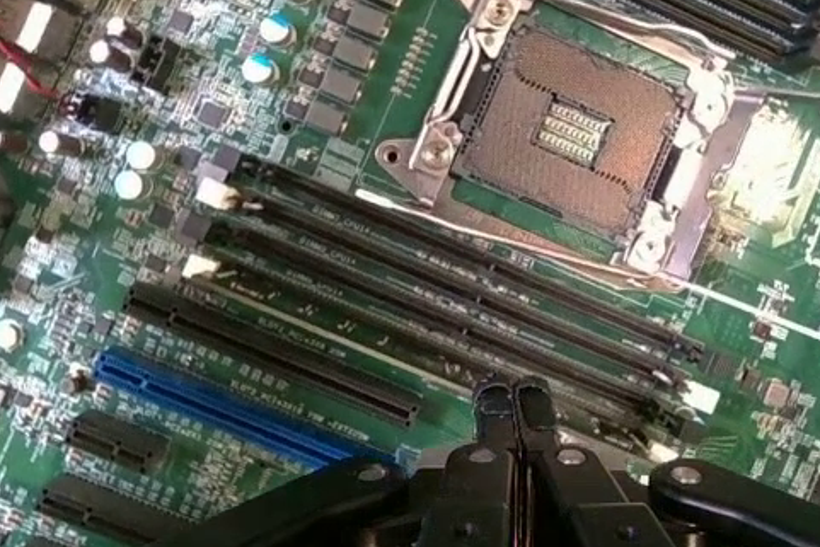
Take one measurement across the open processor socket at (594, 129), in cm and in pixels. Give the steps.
Actual size ≈ 8.1 cm
Edges: (443, 80), (701, 164)
Size in pixels = √((701 − 443)² + (164 − 80)²) = 271 px
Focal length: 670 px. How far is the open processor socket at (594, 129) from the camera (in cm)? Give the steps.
Distance from the camera = focal length × actual size ÷ size in pixels = 670 × 8.1 ÷ 271 = 20.0 cm
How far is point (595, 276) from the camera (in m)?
0.204
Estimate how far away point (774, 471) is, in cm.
20.8
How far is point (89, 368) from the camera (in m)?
0.198
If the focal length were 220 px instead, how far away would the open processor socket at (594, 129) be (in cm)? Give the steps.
Distance from the camera = focal length × actual size ÷ size in pixels = 220 × 8.1 ÷ 271 = 6.6 cm
